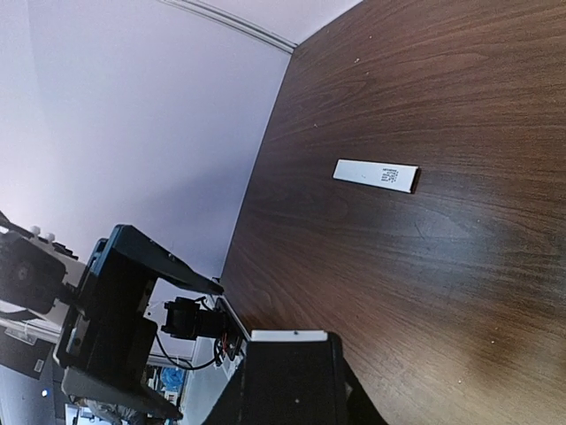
From this vantage point, how far off is the surface at (377,13)?
A: 44 cm B: 63 cm
A
Range to the surface at (98,357)?
A: 10 cm B: 17 cm C: 3 cm D: 6 cm
B
Estimate depth: the surface at (546,259).
A: 54 cm B: 8 cm C: 16 cm D: 29 cm
C
Give me the direct distance from the surface at (127,235) to the surface at (546,259).
A: 60 cm B: 125 cm C: 29 cm D: 257 cm
C
